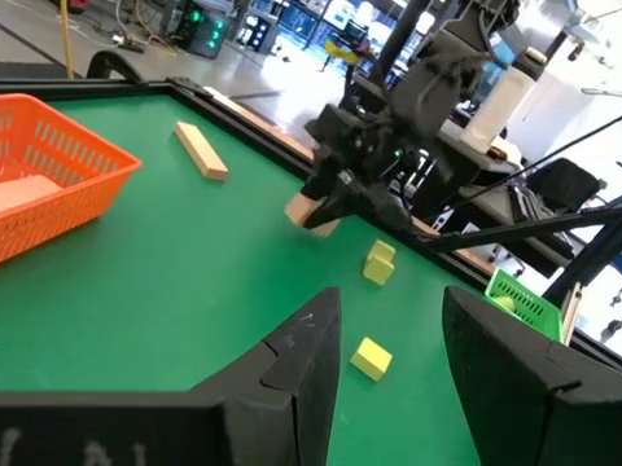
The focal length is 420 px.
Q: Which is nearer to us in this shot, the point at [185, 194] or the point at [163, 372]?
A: The point at [163, 372].
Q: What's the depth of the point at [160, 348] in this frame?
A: ~297 mm.
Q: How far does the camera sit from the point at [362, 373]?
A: ~373 mm.
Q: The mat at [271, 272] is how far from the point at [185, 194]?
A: ~137 mm.
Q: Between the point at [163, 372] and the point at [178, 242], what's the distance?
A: ~150 mm.
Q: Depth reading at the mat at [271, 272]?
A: ~437 mm.
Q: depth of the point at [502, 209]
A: ~1008 mm.
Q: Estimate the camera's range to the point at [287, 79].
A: ~5331 mm.
